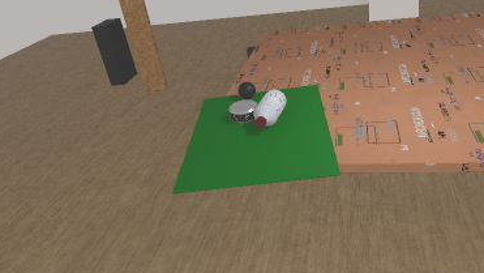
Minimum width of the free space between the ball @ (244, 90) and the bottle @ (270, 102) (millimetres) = 79
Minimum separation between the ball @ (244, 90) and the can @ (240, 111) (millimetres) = 47
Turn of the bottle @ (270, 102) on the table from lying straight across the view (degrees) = 68
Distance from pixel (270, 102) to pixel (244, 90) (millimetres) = 174
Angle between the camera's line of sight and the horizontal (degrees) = 30
